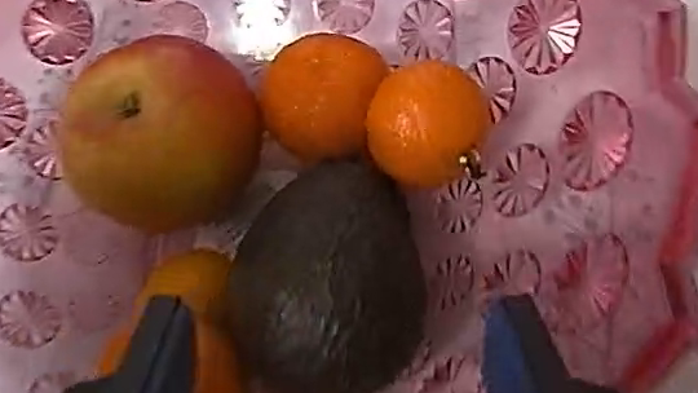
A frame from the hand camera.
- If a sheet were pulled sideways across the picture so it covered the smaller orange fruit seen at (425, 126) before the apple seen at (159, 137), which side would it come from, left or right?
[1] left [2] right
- 2
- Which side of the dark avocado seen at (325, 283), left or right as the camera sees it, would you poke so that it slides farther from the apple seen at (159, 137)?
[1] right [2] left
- 2
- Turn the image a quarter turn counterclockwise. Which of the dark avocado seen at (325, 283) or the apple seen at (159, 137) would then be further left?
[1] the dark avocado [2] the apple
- 2
